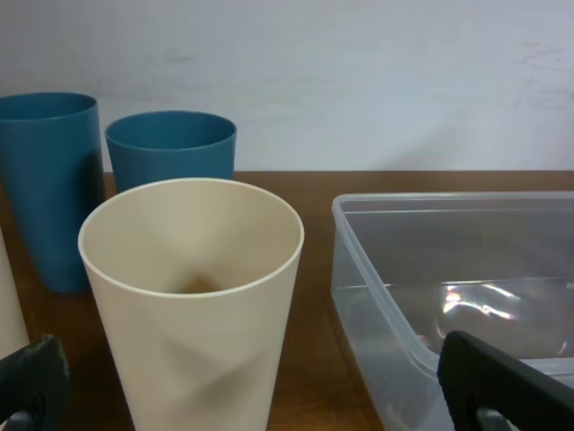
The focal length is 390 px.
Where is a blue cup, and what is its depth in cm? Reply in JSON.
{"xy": [40, 132], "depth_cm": 28.0}
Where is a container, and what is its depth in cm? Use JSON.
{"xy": [484, 263], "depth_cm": 38.7}
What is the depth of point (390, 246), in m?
0.364
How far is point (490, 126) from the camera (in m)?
0.664
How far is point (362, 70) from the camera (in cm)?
59.3
